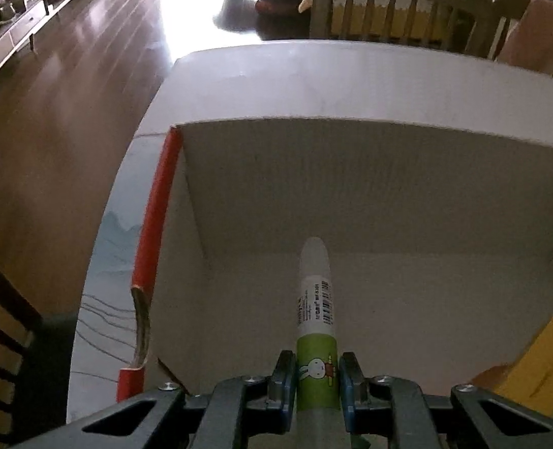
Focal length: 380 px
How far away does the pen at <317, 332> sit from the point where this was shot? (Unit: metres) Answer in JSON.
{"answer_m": 0.156}

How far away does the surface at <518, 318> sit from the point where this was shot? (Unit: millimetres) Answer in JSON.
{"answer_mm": 222}

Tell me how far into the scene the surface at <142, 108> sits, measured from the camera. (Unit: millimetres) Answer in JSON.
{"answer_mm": 1684}

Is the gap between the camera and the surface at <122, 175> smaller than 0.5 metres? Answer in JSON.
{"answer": true}

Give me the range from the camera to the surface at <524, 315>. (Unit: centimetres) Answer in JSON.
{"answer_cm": 22.4}

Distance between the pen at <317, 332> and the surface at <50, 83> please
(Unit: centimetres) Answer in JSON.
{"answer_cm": 246.4}

